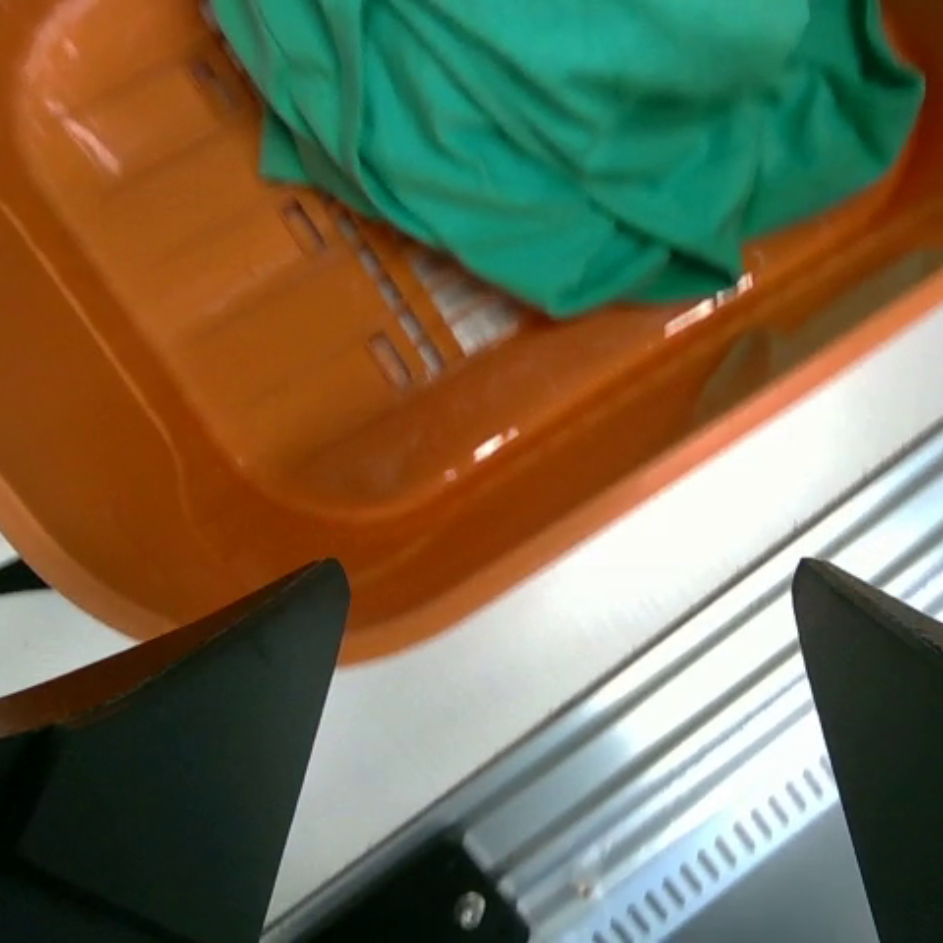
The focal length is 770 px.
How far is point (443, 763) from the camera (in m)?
0.365
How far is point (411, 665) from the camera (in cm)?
35.9
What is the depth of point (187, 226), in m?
0.308
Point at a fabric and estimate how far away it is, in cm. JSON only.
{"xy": [596, 148], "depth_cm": 28.3}
